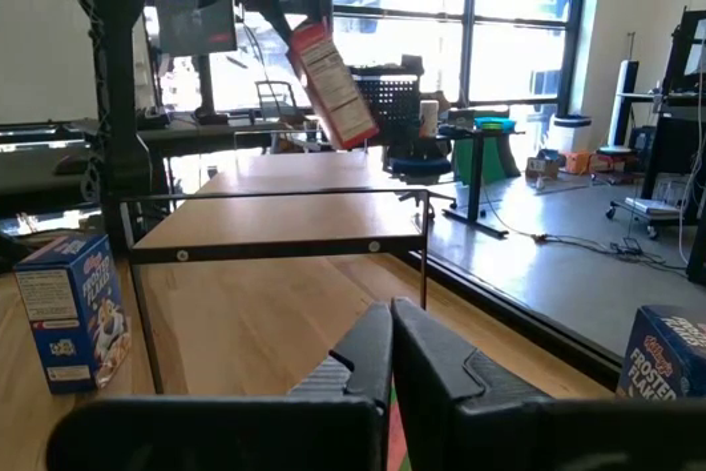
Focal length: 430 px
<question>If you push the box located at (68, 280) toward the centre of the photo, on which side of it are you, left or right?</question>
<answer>left</answer>
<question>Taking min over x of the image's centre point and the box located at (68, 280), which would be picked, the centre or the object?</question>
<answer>the object</answer>
